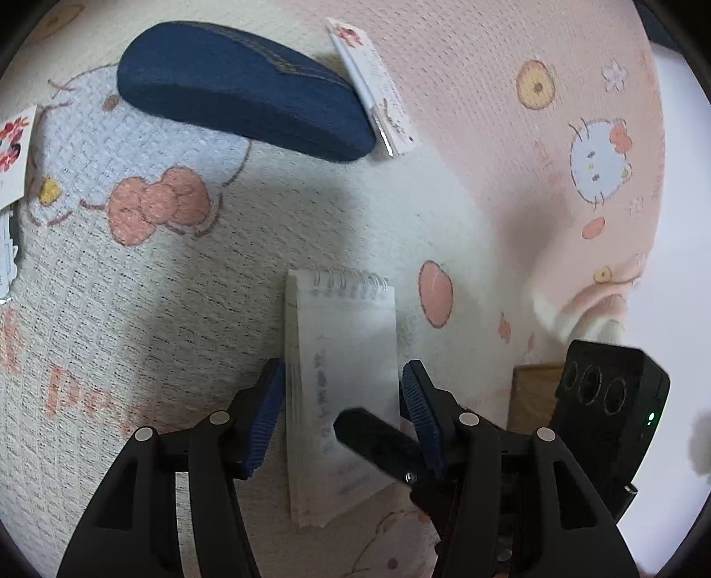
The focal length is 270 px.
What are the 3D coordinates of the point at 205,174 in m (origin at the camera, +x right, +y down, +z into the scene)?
(-0.063, -0.054, 0.099)

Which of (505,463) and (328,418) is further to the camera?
(328,418)

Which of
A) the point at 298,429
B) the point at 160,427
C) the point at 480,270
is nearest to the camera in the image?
the point at 160,427

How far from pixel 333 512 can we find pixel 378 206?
7.42 inches

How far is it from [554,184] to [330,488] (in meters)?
0.468

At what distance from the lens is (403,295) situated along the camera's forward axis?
0.585 feet

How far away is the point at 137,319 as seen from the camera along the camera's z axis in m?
0.077

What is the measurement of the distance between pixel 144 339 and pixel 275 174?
0.096 m

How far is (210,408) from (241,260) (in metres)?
0.063

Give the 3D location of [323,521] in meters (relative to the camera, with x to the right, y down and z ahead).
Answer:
(-0.015, 0.121, 0.111)

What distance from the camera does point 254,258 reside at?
11.3 cm

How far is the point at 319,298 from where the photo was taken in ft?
0.416

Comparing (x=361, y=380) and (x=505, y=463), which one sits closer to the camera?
(x=505, y=463)

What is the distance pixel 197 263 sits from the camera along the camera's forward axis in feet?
0.314

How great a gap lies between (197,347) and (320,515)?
0.107m

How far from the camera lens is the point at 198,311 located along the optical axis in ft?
0.310

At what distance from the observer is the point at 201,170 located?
0.097 metres

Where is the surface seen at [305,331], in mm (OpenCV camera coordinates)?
(-20, 15, 120)

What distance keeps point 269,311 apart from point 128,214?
0.075m

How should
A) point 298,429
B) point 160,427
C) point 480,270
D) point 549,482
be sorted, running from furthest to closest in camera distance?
point 480,270
point 298,429
point 160,427
point 549,482

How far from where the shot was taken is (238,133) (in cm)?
10.8

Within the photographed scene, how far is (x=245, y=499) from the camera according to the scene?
9.3 centimetres
